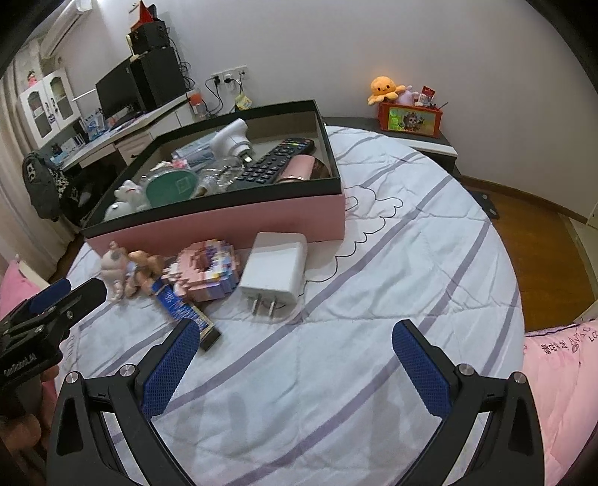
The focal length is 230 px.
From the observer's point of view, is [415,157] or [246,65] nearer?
[415,157]

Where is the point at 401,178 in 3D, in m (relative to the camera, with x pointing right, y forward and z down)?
(0.118, 0.226, -0.087)

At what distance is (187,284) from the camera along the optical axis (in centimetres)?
15.4

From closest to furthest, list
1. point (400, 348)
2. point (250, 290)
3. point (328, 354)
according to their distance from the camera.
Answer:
point (400, 348), point (328, 354), point (250, 290)

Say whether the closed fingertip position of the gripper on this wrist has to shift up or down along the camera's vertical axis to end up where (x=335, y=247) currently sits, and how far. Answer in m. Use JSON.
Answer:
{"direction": "up", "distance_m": 0.044}

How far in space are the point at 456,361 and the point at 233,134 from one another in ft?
1.051

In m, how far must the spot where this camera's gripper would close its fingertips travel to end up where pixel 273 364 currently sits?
0.034

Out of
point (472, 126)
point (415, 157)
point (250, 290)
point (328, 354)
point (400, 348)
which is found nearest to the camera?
point (400, 348)

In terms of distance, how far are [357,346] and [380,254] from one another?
0.075 meters

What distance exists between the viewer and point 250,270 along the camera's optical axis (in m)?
0.160

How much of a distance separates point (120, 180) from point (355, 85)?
1266mm

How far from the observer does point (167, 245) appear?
191 mm

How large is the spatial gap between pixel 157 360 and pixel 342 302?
119 mm

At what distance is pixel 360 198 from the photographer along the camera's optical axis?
213 mm

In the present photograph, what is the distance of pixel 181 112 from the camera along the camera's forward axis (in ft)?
3.385

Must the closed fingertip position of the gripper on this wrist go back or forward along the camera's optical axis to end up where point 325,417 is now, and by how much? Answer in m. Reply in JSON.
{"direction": "back", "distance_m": 0.021}

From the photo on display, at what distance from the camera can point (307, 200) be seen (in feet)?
0.516

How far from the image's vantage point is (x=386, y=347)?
12.8 centimetres

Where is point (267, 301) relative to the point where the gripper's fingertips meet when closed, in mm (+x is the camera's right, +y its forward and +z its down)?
(-20, 31, -5)

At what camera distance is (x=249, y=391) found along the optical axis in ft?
0.404

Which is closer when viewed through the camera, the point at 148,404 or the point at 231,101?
the point at 148,404

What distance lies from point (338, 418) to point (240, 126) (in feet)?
1.017

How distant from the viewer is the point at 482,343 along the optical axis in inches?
4.41

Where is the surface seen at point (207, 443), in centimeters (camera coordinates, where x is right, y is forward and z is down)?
(-5.4, 10.1, 11.7)

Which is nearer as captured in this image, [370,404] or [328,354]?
[370,404]

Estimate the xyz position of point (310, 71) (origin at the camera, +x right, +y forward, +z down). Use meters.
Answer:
(0.087, 0.965, -1.019)

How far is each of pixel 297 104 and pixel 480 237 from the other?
0.979 ft
